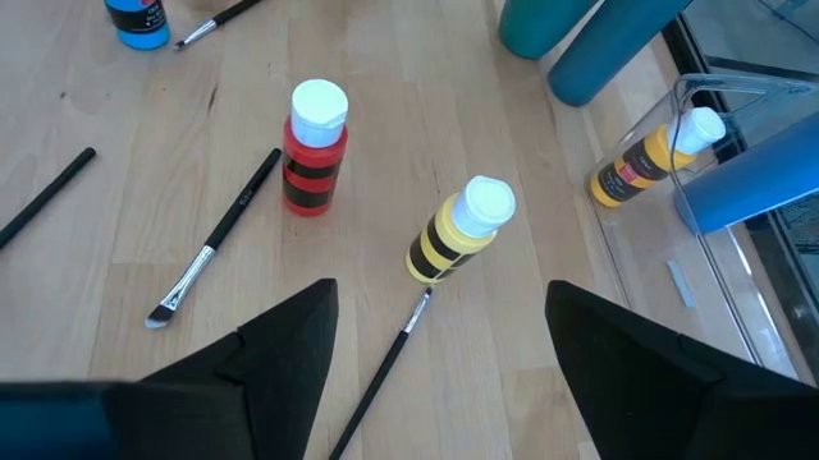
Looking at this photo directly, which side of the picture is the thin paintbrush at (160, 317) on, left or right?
left

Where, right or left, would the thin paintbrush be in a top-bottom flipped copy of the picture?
left

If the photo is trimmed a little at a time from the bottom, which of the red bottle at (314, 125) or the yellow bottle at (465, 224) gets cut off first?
the yellow bottle

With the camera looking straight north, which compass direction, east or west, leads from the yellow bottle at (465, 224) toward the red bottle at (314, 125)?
west

